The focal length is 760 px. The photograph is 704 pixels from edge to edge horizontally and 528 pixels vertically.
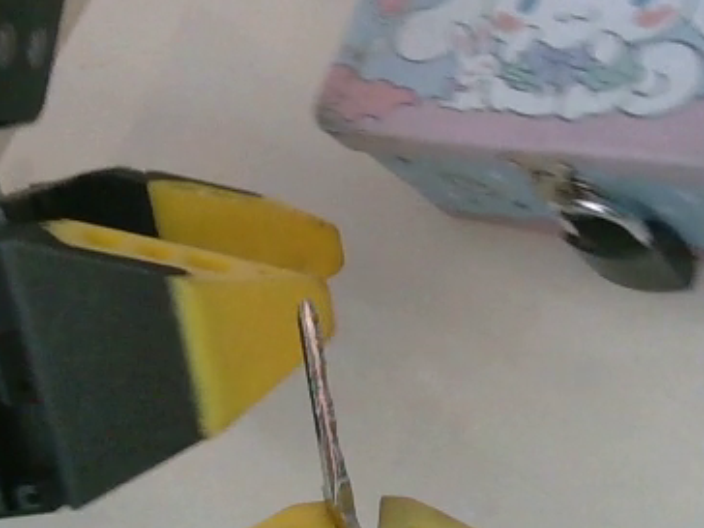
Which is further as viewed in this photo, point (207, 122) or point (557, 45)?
point (207, 122)

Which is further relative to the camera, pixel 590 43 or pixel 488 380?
pixel 488 380

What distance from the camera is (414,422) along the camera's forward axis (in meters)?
0.278

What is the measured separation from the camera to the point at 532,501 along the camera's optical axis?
0.780 ft

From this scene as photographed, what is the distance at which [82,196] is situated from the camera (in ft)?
0.752

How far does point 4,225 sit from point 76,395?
0.056 m

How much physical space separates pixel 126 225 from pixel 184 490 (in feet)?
0.517

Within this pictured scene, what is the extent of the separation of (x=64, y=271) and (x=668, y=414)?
0.171m

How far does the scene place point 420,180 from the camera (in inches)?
10.71

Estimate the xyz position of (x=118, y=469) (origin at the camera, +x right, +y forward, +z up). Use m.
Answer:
(-0.048, 0.157, -0.043)

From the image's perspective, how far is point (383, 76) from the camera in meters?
0.244

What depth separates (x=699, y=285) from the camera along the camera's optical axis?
0.754 ft

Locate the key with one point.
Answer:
(322,401)

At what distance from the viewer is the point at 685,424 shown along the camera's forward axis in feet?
0.713

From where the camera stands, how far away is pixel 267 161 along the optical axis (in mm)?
396

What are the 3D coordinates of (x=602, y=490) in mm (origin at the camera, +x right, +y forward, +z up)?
(75, 225, -68)

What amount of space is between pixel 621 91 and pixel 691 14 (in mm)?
23

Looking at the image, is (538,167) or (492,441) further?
(492,441)
